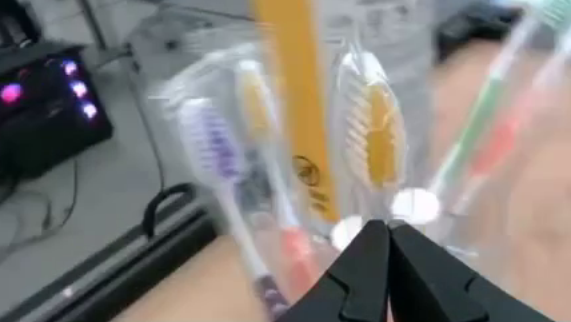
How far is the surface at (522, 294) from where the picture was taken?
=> 24.0cm
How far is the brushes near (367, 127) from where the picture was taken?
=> 14.8cm
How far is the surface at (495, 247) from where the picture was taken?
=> 27.1cm
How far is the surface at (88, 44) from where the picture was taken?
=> 299.2cm
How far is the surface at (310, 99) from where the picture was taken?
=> 24.3cm
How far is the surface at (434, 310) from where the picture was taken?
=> 6.5cm
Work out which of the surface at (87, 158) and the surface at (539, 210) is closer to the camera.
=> The surface at (539, 210)
